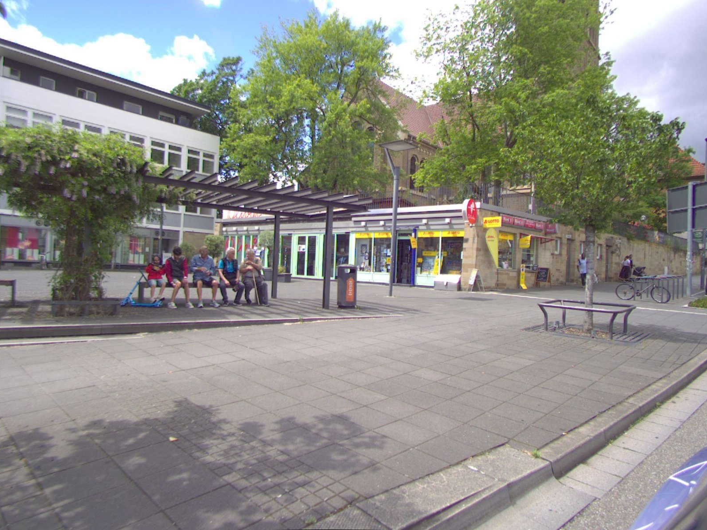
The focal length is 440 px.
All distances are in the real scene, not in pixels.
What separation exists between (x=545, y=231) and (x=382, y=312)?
1588cm

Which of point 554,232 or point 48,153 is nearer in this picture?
point 48,153

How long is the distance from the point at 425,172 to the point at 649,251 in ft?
63.2

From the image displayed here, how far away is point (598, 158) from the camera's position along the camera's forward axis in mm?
8142

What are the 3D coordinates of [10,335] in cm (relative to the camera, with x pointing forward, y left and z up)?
(573, 465, -92)

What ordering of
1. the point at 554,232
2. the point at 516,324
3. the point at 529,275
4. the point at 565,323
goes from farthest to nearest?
the point at 554,232, the point at 529,275, the point at 565,323, the point at 516,324

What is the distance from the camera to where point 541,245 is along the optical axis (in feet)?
73.4

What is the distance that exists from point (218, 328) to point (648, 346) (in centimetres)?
705

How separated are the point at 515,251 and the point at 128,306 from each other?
685 inches

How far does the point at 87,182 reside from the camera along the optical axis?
6947 millimetres

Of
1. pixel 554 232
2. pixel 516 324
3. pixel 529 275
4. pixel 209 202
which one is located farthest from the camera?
pixel 554 232

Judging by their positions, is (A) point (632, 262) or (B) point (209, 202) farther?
(A) point (632, 262)

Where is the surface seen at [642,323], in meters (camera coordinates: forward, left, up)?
(10.35, -6.57, -1.28)

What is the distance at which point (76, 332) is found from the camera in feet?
20.2

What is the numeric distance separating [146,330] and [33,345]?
59.1 inches

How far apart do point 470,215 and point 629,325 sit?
9.09 m

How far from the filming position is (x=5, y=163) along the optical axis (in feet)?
20.8

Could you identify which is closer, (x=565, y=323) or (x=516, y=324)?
(x=516, y=324)

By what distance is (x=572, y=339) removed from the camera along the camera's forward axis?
7.86 m

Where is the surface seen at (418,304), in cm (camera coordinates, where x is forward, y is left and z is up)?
(1228, -180, -107)

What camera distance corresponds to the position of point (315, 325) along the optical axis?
25.8ft

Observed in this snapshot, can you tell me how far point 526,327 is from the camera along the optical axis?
9.10 m

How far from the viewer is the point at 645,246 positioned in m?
32.0
